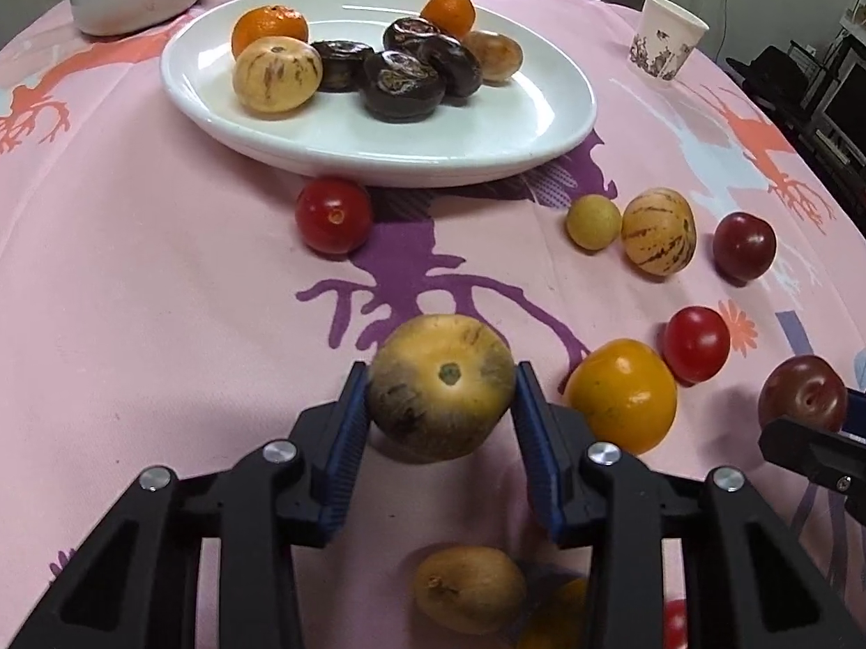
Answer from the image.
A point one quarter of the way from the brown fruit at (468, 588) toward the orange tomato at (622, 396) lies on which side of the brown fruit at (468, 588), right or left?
right

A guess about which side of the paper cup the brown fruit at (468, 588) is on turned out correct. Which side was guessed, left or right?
left

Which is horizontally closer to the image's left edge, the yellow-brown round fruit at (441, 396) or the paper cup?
the yellow-brown round fruit

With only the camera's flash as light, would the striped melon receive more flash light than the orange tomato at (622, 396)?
no

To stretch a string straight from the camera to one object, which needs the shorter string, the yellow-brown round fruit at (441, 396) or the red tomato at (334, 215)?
the yellow-brown round fruit

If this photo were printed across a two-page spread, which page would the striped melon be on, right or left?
right

